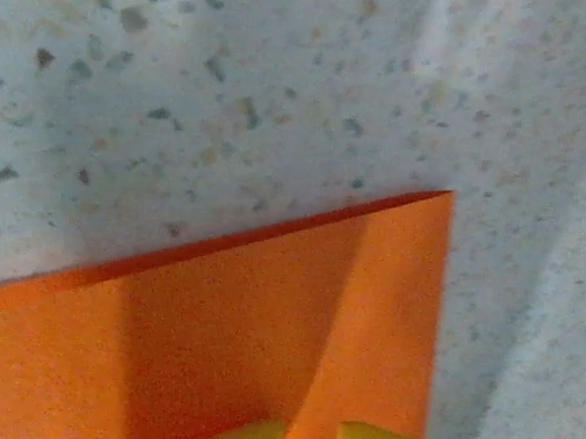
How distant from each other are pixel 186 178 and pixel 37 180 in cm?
2.0

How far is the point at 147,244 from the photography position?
2.94 inches

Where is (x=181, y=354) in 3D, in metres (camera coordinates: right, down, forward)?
(-0.015, 0.018, 0.071)

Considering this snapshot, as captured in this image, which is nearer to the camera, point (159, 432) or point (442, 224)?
point (159, 432)

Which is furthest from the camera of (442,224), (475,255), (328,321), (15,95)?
(475,255)

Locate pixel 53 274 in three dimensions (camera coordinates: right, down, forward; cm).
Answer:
(-3.0, 0.7, 6.7)

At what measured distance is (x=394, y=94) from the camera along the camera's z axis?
0.098 meters

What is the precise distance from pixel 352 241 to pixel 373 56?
3.2cm

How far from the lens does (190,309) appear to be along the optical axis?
0.070m

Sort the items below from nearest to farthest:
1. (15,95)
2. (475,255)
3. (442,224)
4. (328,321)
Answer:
(15,95), (328,321), (442,224), (475,255)

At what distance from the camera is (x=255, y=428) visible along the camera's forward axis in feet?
0.268

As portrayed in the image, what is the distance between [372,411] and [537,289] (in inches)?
3.43

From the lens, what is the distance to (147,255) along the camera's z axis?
75 millimetres

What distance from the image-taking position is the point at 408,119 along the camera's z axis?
0.103m

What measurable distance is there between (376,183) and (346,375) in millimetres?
37

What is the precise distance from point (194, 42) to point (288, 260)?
0.109 ft

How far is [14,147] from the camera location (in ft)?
0.201

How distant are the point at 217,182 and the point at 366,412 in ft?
0.184

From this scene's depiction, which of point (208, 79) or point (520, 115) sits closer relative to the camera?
point (208, 79)

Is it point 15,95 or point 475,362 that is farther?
point 475,362

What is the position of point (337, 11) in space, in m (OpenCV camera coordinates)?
(0.007, -0.033, 0.085)

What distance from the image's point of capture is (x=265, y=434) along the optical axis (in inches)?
3.15

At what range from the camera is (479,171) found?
0.405 ft
